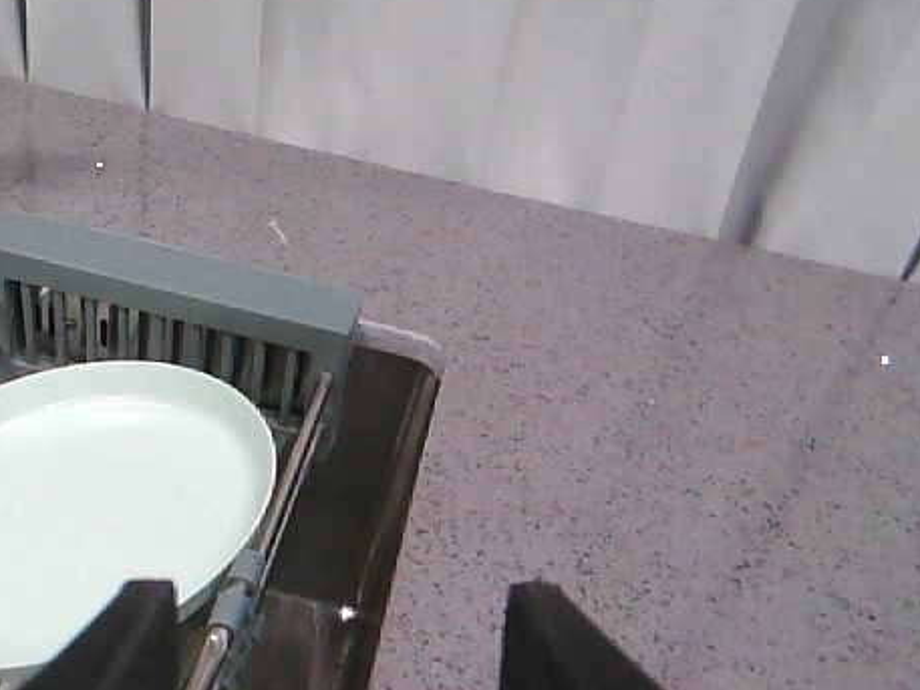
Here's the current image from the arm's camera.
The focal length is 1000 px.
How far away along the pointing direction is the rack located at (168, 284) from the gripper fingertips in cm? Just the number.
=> 37.9
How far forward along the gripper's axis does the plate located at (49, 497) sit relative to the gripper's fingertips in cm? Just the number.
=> 30.3
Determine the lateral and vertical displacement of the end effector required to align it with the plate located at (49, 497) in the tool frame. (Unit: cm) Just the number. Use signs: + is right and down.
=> -12.7, 12.7
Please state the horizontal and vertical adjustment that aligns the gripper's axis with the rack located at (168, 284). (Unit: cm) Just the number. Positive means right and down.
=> -8.0, 4.9
